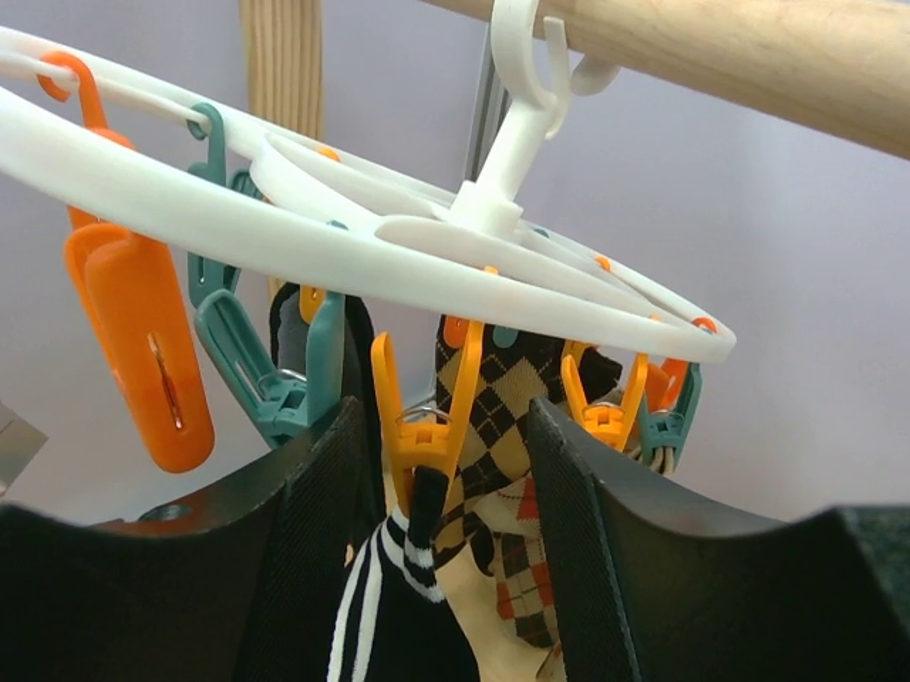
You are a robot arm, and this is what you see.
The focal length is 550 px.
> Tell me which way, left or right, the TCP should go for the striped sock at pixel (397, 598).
left
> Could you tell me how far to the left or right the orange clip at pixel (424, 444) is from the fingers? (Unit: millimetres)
left 5
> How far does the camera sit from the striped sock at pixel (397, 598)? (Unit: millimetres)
158
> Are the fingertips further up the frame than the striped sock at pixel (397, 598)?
yes
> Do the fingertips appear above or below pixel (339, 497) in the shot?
above
